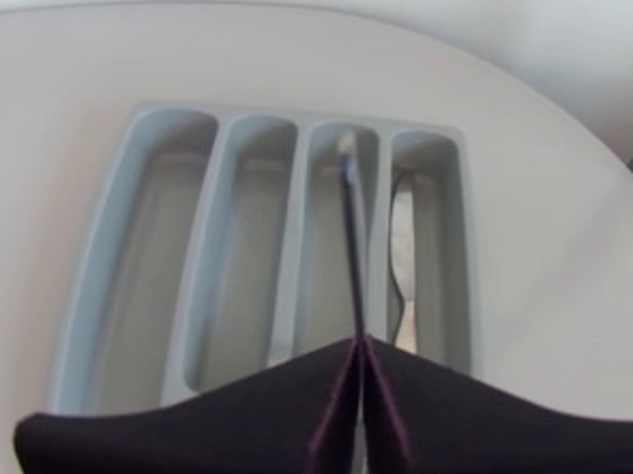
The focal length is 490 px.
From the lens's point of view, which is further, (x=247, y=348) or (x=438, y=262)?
(x=438, y=262)

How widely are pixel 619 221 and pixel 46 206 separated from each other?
552 millimetres

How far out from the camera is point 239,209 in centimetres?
40.7

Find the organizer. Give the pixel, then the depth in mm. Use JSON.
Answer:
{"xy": [140, 267], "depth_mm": 377}

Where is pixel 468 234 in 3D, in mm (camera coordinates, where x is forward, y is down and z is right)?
(340, -1, 109)

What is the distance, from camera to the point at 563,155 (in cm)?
46.0

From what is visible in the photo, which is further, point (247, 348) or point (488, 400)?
point (247, 348)

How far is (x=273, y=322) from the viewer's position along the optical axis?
0.335m

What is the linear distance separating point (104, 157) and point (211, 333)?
212 mm

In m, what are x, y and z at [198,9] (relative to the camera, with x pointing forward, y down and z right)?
(0.565, -0.288, -0.157)

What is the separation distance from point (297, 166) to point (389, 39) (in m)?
0.272

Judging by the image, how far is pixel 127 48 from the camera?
0.523 metres

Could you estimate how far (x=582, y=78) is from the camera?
0.615 metres

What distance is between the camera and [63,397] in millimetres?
284

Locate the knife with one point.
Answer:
[352,241]

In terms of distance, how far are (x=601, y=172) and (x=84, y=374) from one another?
1.689 ft

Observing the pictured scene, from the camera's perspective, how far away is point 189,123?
0.401 m

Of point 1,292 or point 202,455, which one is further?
point 1,292

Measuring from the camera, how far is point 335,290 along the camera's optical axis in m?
0.366
